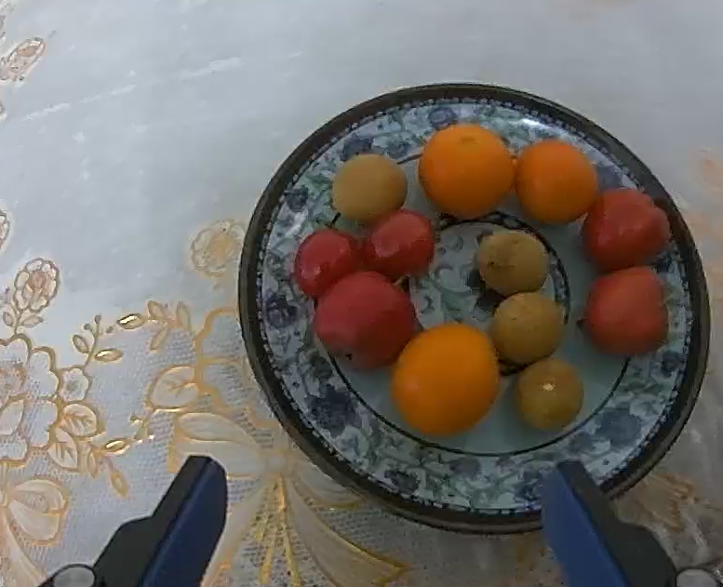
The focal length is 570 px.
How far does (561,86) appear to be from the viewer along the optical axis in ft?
0.848

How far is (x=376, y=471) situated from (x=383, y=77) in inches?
7.09

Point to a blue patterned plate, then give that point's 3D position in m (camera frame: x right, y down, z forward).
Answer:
[303,428], at (-0.019, 0.043, 0.179)

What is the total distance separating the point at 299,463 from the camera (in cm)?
19.4

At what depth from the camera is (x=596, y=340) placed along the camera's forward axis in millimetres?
190

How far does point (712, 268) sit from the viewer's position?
222mm

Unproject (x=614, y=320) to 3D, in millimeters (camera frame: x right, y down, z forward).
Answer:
(87, 9, 182)

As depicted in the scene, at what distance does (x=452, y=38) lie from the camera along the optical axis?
270 mm

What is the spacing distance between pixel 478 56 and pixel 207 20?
0.476 ft

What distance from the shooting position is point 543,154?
203 millimetres

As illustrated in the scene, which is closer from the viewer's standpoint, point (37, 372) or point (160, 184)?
point (37, 372)

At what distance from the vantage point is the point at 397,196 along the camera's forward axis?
0.208m

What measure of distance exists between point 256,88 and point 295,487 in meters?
0.180

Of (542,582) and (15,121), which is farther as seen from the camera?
(15,121)

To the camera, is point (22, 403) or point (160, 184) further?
point (160, 184)

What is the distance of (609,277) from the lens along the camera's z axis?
0.622 feet

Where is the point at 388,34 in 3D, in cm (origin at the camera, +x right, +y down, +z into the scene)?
(1.3, -13.2, 27.0)

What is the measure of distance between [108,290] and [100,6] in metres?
0.194
